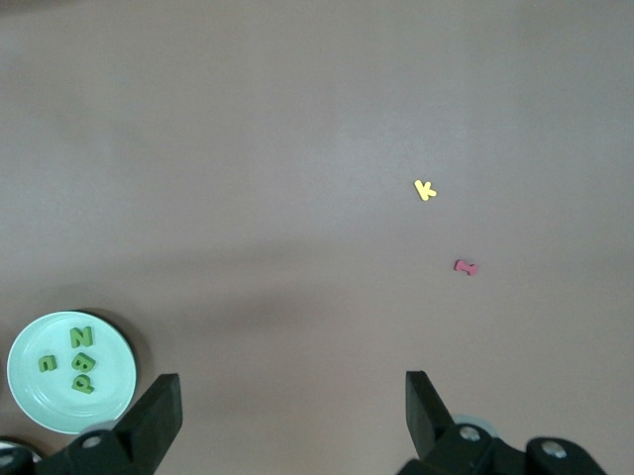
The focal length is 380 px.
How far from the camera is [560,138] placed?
0.576 meters

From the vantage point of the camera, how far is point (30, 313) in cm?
60.7

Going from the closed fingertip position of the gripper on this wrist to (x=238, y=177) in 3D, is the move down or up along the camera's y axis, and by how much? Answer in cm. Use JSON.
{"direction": "up", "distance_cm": 15.3}

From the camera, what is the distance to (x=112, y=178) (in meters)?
0.585

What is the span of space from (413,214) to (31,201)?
0.592 m

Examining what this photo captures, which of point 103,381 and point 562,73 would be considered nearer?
point 562,73

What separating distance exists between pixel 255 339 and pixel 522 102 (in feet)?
1.802

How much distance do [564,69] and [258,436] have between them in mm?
745

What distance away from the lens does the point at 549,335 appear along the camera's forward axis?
0.607 meters

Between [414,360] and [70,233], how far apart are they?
22.76 inches

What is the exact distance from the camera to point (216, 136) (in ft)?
1.896

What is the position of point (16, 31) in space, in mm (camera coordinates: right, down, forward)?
(-447, -308, 564)

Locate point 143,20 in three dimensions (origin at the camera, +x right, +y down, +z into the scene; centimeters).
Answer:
(-26.0, -32.4, 56.1)

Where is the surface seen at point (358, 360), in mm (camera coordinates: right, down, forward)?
(62, 195, 612)

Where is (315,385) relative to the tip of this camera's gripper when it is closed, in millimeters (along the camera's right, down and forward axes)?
(5, 177, 453)

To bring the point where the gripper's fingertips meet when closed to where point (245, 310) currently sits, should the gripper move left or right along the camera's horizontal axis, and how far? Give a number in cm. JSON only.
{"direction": "left", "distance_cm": 10.6}

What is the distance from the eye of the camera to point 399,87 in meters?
0.569

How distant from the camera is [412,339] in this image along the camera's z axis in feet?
1.996

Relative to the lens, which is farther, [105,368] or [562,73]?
[105,368]

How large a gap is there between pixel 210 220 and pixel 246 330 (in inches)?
7.17

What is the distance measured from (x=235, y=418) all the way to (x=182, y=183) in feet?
1.268

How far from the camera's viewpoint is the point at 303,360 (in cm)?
61.3

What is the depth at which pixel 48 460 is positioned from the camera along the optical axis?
104 millimetres

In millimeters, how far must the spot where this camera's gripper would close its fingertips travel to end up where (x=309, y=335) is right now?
455

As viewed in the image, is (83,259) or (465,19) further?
(83,259)
